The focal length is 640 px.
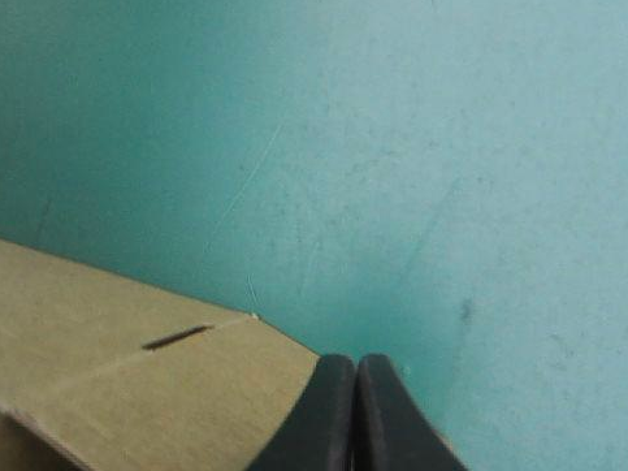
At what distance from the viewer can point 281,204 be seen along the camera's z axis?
288mm

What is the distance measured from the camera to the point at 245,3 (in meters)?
0.30

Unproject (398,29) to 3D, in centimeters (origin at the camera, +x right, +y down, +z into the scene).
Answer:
(3.8, -9.3, 28.9)

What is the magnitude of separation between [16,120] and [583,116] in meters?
0.26

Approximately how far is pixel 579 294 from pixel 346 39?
15.2 cm

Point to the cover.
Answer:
[212, 387]

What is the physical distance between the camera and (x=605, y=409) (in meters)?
0.27

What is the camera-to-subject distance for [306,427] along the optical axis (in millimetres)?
91

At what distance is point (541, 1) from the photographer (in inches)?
11.13

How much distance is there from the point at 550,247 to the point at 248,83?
0.15 metres

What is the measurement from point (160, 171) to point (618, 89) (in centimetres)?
20.6

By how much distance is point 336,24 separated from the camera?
0.958 ft

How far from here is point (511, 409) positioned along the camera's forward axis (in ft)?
0.89

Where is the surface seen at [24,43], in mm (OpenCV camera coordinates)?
(-134, -89, 307)

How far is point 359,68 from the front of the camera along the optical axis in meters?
0.29
